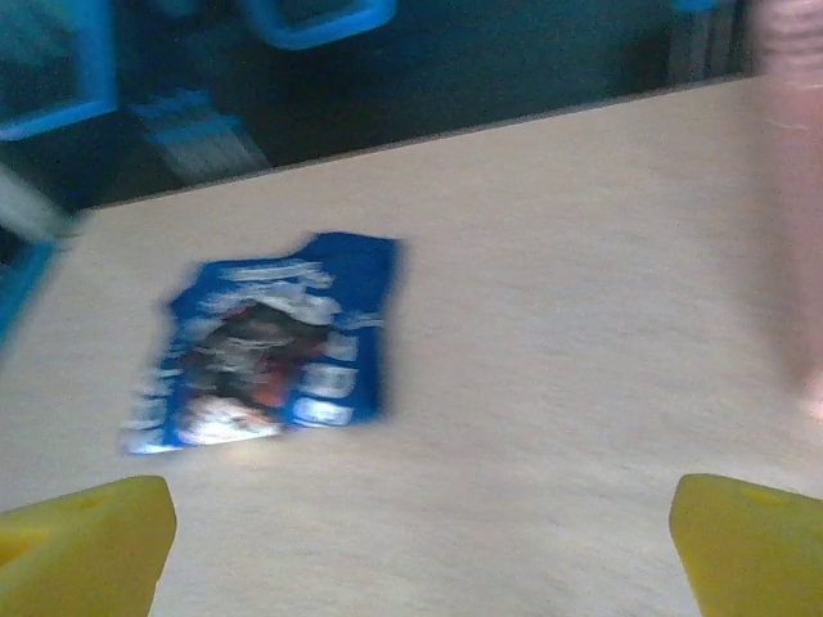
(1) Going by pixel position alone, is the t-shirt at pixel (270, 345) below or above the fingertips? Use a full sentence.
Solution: The t-shirt at pixel (270, 345) appears above the fingertips in the photo.
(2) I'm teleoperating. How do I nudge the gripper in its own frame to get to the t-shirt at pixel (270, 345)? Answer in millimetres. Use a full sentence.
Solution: In gripper coordinates, the offset from the fingertips to the t-shirt at pixel (270, 345) is 125 millimetres to the left, 142 millimetres down and 304 millimetres forward.
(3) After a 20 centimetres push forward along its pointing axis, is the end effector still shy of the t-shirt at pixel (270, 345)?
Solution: yes
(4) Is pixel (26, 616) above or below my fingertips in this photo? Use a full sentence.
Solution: Pixel (26, 616) appears below the fingertips in the photo.
